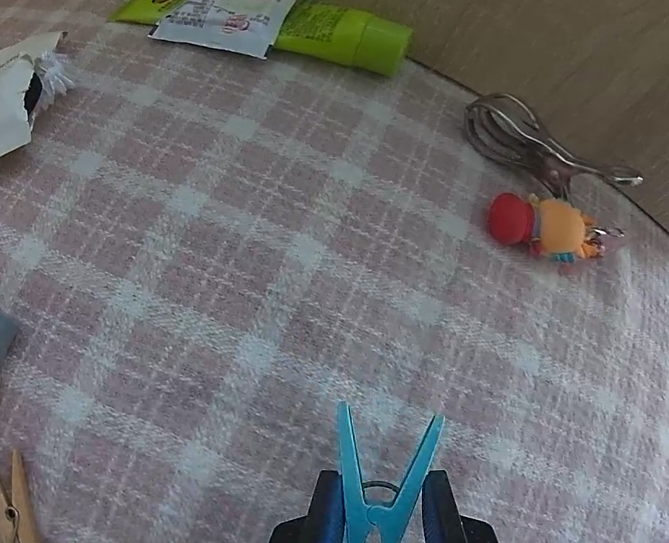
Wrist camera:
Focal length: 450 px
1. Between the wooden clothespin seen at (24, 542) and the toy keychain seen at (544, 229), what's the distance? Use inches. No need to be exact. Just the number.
8
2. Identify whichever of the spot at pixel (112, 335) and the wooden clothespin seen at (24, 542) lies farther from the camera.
spot at pixel (112, 335)
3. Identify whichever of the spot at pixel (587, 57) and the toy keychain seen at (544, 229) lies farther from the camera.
spot at pixel (587, 57)
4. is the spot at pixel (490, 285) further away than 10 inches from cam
no
